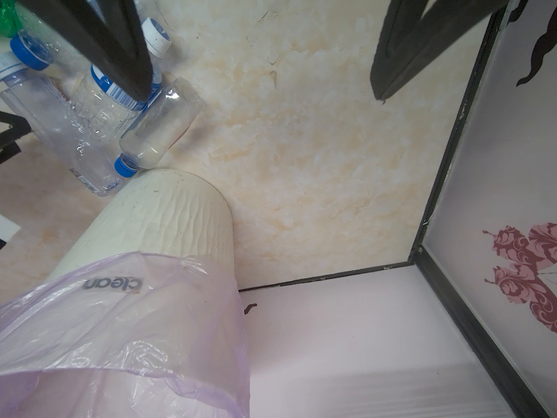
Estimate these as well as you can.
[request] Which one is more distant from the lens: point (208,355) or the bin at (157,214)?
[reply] The bin at (157,214).
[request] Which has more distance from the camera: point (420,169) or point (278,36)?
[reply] Point (420,169).
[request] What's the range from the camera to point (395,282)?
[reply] About 0.623 m.
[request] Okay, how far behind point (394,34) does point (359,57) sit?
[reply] About 0.247 m.
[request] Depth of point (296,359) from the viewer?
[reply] About 0.520 m.
